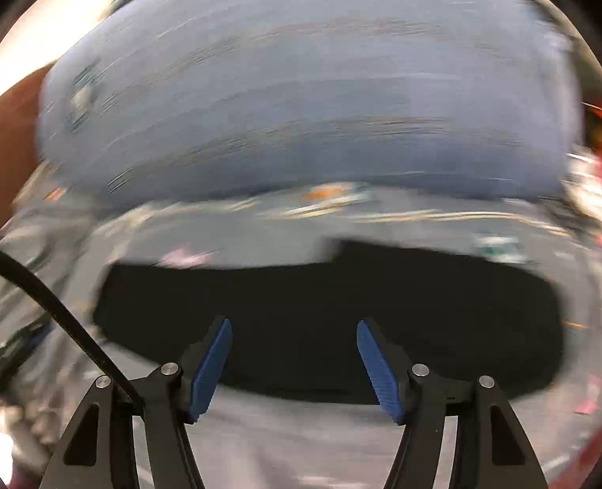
Depth estimate for the point at x=347, y=183, please. Answer in centimetres. -> 37 centimeters
Depth estimate for the point at x=200, y=224, please. Answer in centimetres. -> 32 centimeters
Depth estimate for the point at x=98, y=172, please. Answer in centimetres. -> 38 centimeters
Depth estimate for the point at x=198, y=208, please. Answer in centimetres. -> 36 centimeters
